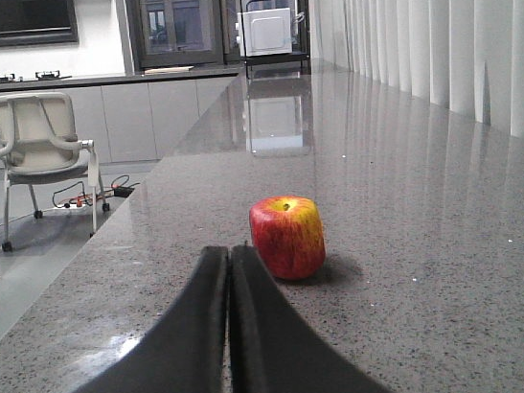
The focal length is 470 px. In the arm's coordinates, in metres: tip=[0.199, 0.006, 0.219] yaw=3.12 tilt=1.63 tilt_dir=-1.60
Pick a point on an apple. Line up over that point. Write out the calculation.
Apple: at (284, 222)
Spot straight below the gripper: (234, 369)
Error right in the picture ≈ 0.047 m
Error up in the picture ≈ 0.255 m
Picture right, in the arm's axes = (cos(yaw), sin(yaw)) = (cos(3.12), sin(3.12)) = (-1.000, 0.022)
Picture up, in the arm's axes = (-sin(yaw), cos(yaw)) = (-0.022, -1.000)
Move = error right × picture right + error up × picture up = 0.047 × (-1.000, 0.022) + 0.255 × (-0.022, -1.000) = (-0.053, -0.254) m
Target = tip + move = (0.199, 0.006) + (-0.053, -0.254) = (0.146, -0.248) m
Length of the move = √((-0.053)² + (-0.254)²) = 0.259 m
Lined up already (within 0.02 m)? 0.259 ≥ 0.02, so no
